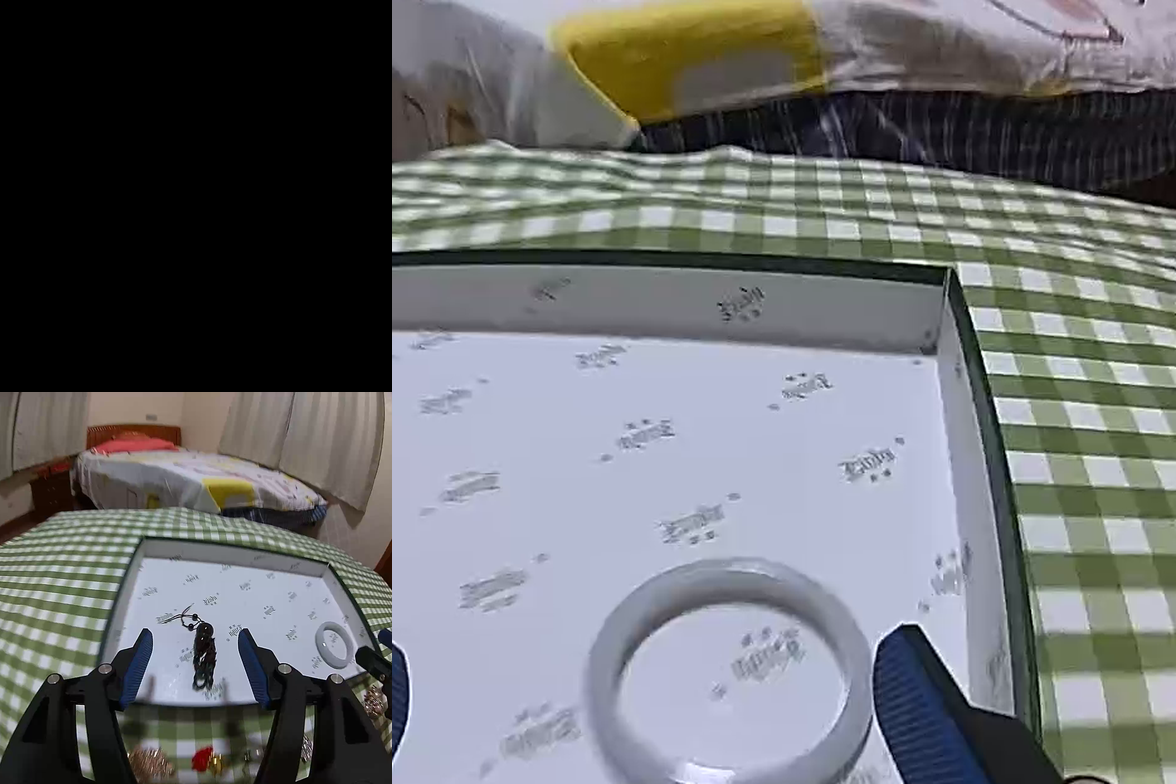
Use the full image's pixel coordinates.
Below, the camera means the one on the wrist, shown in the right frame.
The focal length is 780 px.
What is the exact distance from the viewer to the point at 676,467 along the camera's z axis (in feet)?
0.782

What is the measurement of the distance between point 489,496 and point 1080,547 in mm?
183

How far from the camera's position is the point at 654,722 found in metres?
0.168

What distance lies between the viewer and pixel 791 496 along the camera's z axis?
0.231 meters

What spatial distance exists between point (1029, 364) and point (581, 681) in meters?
0.205

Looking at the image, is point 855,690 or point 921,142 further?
point 921,142

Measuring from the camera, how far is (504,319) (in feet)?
0.965

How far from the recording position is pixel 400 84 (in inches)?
31.30

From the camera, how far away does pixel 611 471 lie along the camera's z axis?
9.25 inches

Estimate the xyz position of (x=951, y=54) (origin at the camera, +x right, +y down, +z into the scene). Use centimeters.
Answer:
(17.0, -32.0, 67.8)

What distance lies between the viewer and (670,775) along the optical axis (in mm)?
153

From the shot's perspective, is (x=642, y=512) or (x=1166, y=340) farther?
(x=1166, y=340)

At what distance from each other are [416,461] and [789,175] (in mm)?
321

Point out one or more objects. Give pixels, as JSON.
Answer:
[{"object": "white bangle", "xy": [734, 705]}]

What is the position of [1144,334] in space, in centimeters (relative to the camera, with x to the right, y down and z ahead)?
(16.1, -2.7, 31.5)

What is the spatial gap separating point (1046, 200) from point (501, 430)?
1.227ft

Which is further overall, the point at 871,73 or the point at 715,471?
the point at 871,73

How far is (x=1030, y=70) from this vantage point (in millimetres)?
747
